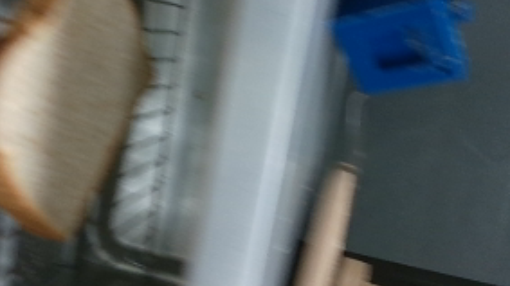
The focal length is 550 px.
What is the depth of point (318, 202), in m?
0.267
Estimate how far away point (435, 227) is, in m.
0.482
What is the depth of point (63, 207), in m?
0.242
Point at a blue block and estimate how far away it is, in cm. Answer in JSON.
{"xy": [399, 35], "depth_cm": 20.6}
